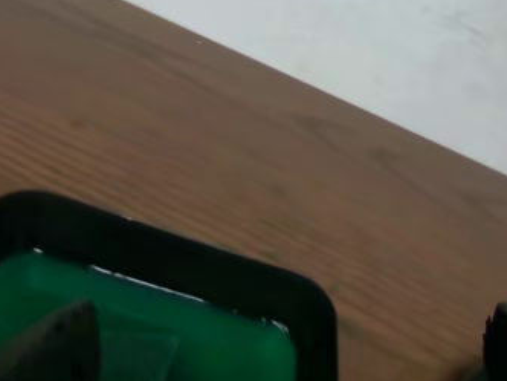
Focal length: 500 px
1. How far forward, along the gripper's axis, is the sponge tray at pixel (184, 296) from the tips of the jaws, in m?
0.148 meters.
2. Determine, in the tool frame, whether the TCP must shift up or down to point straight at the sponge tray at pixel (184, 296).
Down.
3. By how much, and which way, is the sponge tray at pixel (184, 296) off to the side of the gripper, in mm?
62 millimeters to the left.
